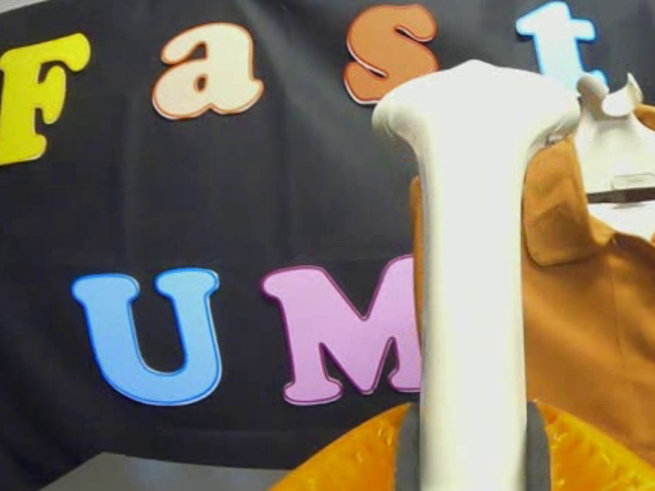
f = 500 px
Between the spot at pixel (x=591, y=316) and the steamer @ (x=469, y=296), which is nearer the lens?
the steamer @ (x=469, y=296)
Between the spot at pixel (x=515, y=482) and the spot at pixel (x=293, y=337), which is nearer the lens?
the spot at pixel (x=515, y=482)
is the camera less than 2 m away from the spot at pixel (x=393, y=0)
yes
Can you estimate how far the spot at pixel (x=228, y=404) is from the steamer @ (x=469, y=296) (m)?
0.907 m
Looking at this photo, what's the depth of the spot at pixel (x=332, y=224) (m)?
0.947 m
